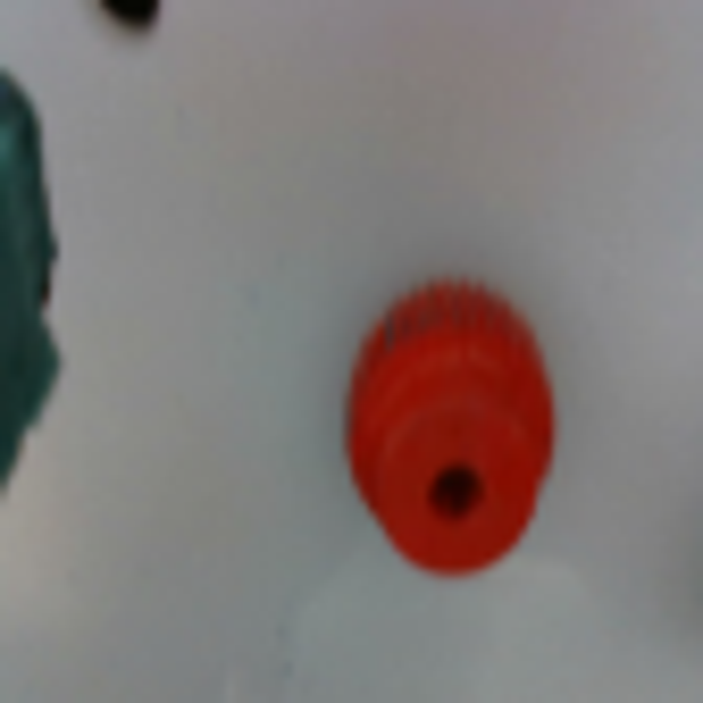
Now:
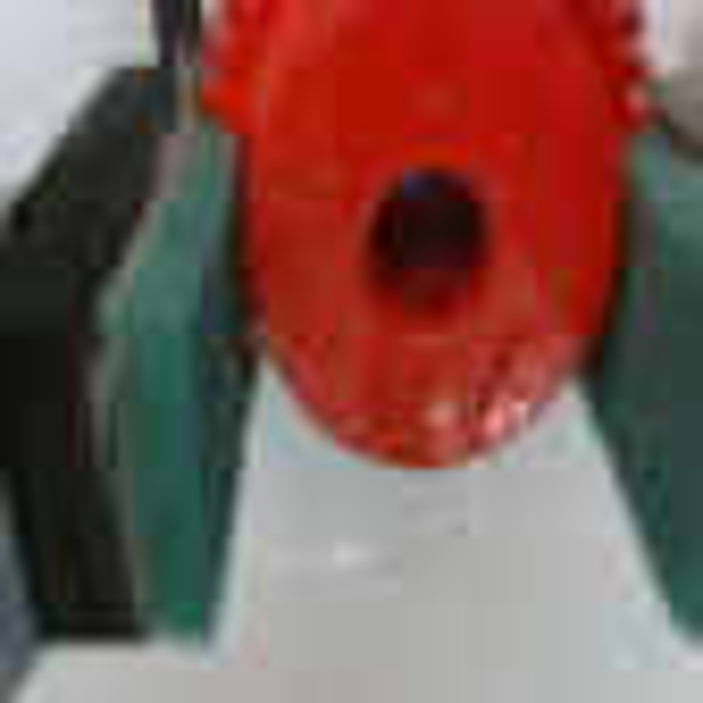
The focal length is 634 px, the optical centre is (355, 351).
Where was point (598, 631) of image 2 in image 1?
out of view
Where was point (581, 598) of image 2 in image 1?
out of view
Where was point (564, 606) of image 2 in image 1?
out of view
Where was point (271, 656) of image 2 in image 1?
out of view
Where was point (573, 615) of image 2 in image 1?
out of view
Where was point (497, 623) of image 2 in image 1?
out of view
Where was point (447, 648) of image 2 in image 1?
out of view
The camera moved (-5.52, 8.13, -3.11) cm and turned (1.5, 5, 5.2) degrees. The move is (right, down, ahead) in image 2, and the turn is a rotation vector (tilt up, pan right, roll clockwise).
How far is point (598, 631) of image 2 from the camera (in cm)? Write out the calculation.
Same point in image 1: out of view, so can't triangulate
Depth by eye ≈ 40.4 cm
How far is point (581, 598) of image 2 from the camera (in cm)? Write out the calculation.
Same point in image 1: out of view, so can't triangulate
Depth by eye ≈ 39.7 cm
